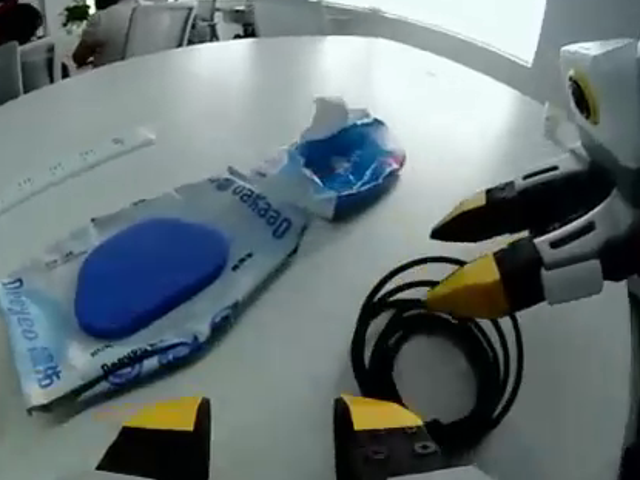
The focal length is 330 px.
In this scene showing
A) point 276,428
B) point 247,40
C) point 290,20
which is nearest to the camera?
point 276,428

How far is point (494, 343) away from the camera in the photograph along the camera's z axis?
18.3cm

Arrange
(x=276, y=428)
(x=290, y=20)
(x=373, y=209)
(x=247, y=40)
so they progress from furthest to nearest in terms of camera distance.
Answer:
(x=290, y=20)
(x=247, y=40)
(x=373, y=209)
(x=276, y=428)

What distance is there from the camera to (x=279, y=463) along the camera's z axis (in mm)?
126

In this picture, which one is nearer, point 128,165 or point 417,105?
point 128,165

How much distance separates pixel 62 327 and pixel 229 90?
1.368 feet

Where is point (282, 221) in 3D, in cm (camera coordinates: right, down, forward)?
(-2.7, -1.3, 23.4)

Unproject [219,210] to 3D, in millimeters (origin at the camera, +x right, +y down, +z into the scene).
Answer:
(-74, -22, 235)

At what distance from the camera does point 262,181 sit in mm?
276

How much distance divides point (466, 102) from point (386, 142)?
13.90 inches

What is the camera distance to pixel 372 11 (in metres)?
1.839

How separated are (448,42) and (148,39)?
1.674 meters

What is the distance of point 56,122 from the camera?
38.6 centimetres

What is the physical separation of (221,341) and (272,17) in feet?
5.609

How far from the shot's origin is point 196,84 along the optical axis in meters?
0.475

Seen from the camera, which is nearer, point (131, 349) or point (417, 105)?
point (131, 349)

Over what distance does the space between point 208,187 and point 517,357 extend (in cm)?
25.8

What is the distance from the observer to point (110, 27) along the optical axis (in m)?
0.929

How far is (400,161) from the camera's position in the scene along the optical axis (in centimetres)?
31.2

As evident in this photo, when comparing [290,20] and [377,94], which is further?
[290,20]

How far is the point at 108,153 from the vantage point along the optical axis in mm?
306

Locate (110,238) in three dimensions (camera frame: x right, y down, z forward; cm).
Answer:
(-14.7, -0.1, 19.7)

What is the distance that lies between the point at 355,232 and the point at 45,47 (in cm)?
126.5
